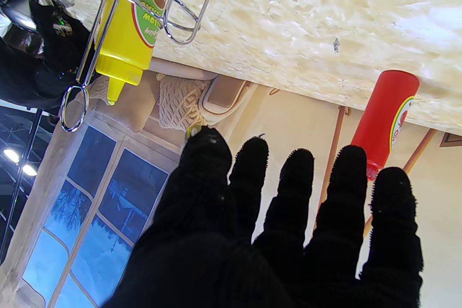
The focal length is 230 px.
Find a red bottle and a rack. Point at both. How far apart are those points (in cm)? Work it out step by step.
Red bottle: at (384, 116), depth ≈ 27.7 cm
Rack: at (78, 91), depth ≈ 20.5 cm
Difference across the image ≈ 31.0 cm
Depth difference = 27.7 - 20.5 = 7.2 cm
Straight-line distance = √(difference across the image² + depth difference²) = √(31.0² + 7.2²) = 31.8 cm
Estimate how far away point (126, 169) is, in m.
0.675
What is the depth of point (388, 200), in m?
0.112
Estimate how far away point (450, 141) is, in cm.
41.8
